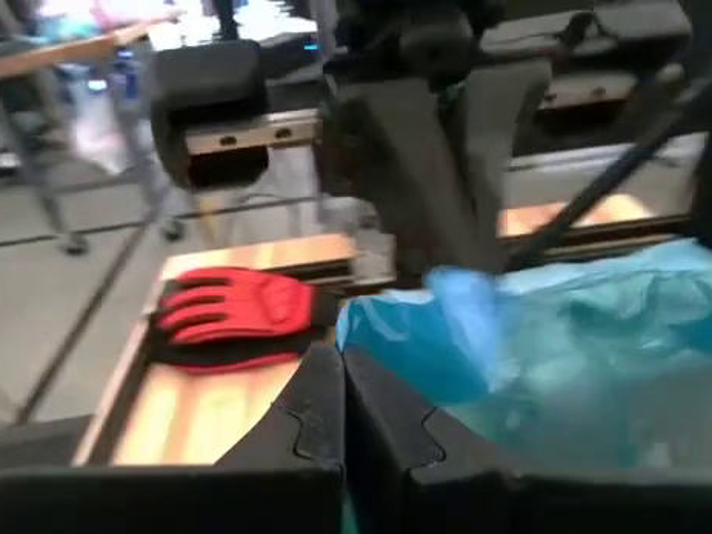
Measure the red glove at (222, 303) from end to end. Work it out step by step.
Physical size ≈ 22.3 cm
Edges: (162, 309), (330, 295)
Size in pixels = √((330 − 162)² + (309 − 295)²) = 169 px
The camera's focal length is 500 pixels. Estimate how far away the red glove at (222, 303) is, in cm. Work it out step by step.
Distance from the camera = focal length × physical size / size in pixels = 500 × 22.3 / 169 = 66.0 cm
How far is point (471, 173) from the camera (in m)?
0.161
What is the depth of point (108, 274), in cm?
244.5
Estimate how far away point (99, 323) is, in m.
2.112
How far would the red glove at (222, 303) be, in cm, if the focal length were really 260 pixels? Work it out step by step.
Distance from the camera = focal length × physical size / size in pixels = 260 × 22.3 / 169 = 34.3 cm
